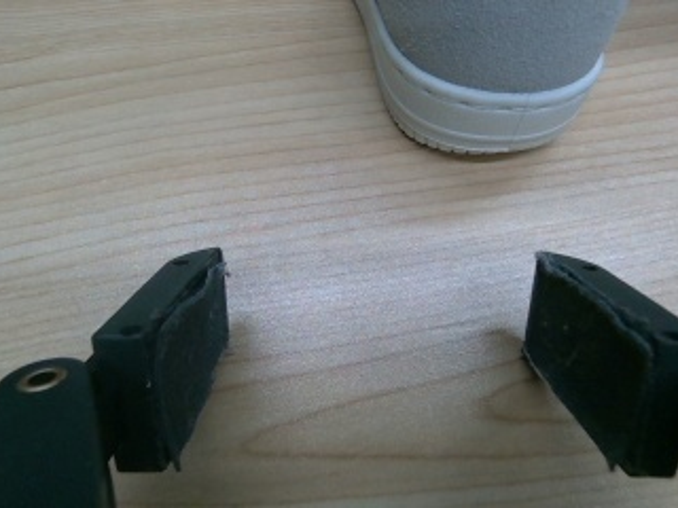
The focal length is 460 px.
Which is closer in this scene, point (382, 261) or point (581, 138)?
point (382, 261)

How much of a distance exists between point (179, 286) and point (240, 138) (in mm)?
73

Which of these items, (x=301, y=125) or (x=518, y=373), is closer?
(x=518, y=373)

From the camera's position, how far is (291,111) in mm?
142

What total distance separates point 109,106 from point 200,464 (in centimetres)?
11.0

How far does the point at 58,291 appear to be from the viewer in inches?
4.36

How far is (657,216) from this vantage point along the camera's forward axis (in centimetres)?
12.4

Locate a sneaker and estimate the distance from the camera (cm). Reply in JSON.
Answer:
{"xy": [496, 75], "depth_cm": 11.0}

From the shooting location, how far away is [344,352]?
104mm

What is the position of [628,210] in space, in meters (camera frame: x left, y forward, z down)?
(-0.079, 0.125, -0.012)

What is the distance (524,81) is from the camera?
0.111 m

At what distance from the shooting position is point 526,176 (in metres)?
0.130

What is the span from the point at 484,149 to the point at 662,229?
51mm

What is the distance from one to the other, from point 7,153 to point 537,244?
0.494 feet

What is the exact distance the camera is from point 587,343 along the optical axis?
7.4 cm

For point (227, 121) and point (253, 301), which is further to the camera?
point (227, 121)

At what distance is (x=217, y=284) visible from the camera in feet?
0.278

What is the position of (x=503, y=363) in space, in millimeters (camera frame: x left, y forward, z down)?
(-37, 104, 25)
